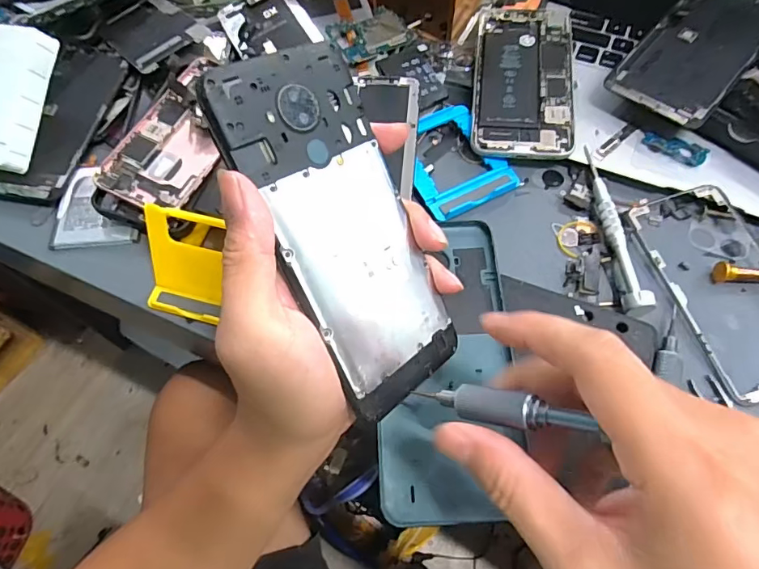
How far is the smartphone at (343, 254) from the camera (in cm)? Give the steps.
Edges: (259, 55), (399, 403)
Actual size across the line of sight ≈ 17.9 cm
Size in pixels = √((399 - 259)² + (403 - 55)²) = 375 px
Focal length ≈ 480 px
Depth = focal length · actual size / size in pixels = 480 · 17.9 / 375 = 22.9 cm
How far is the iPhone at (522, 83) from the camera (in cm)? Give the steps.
Edges: (522, 10), (522, 158)
Actual size across the line of sight ≈ 11.6 cm
Size in pixels = 158 - 10 = 148 px
Depth = focal length · actual size / size in pixels = 480 · 11.6 / 148 = 37.6 cm
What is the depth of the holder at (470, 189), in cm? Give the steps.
Edges: (431, 112), (478, 206)
Actual size across the line of sight ≈ 7.7 cm
Size in pixels = √((478 - 431)² + (206 - 112)²) = 105 px
Depth = focal length · actual size / size in pixels = 480 · 7.7 / 105 = 35.2 cm
